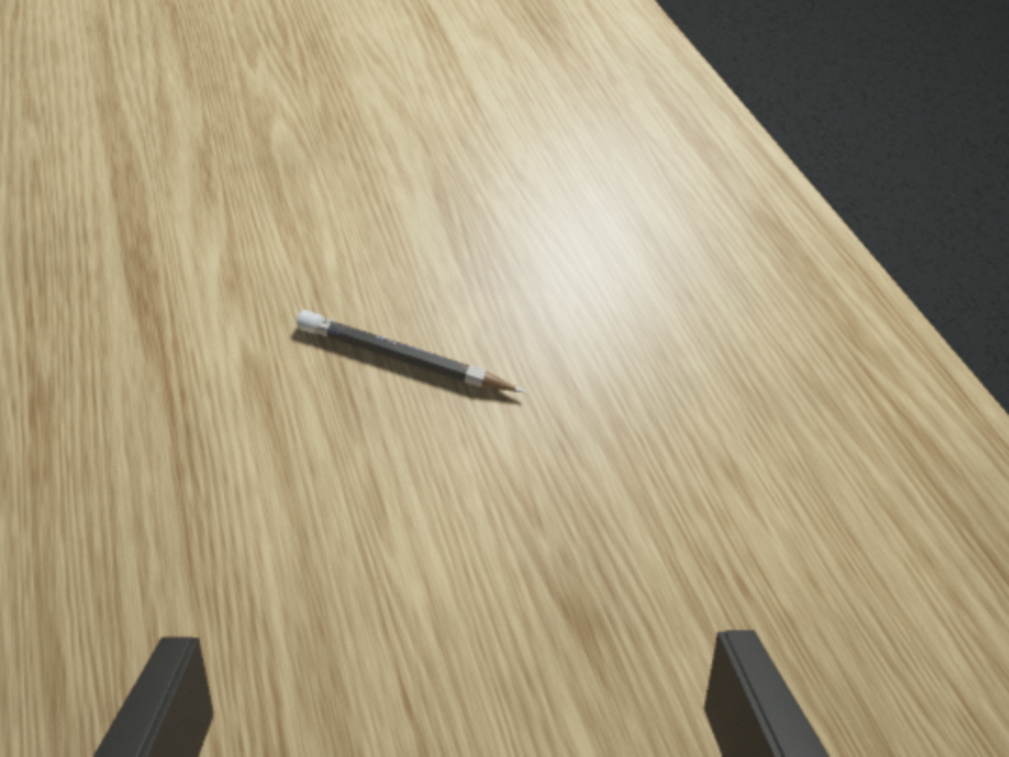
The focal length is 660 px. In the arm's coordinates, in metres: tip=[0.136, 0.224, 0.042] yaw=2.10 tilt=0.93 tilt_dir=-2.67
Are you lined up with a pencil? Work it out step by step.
Pencil: at (402, 352)
Where the gripper would land if lowered straight down: (441, 690)
Offset right in the picture ≈ -0.015 m
Offset up in the picture ≈ 0.107 m
Picture right, in the arm's axes = (cos(yaw), sin(yaw)) = (cos(2.10), sin(2.10)) = (-0.505, 0.863)
Picture up, in the arm's axes = (-sin(yaw), cos(yaw)) = (-0.863, -0.505)
Move = offset right × picture right + offset up × picture up = -0.015 × (-0.505, 0.863) + 0.107 × (-0.863, -0.505) = (-0.085, -0.067) m
Target = tip + move = (0.136, 0.224) + (-0.085, -0.067) = (0.051, 0.157) m
Length of the move = √((-0.085)² + (-0.067)²) = 0.108 m
Lined up (within 0.02 m)? 0.108 ≥ 0.02, so no
